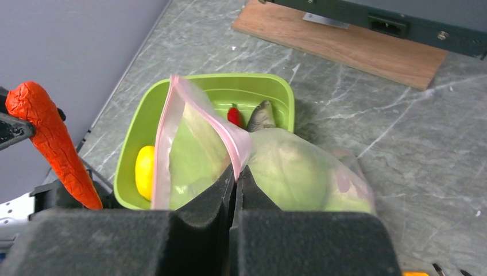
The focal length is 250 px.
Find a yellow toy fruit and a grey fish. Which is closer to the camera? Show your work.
Yellow toy fruit: pixel (144, 162), depth: about 51.5 cm
Grey fish: pixel (261, 122), depth: about 45.0 cm
Depths: 45.0 < 51.5
Closer to the camera: grey fish
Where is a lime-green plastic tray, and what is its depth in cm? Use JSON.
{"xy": [240, 88], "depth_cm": 49.9}
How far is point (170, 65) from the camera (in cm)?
67.7
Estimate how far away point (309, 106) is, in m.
0.472
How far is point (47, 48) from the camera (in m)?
0.622
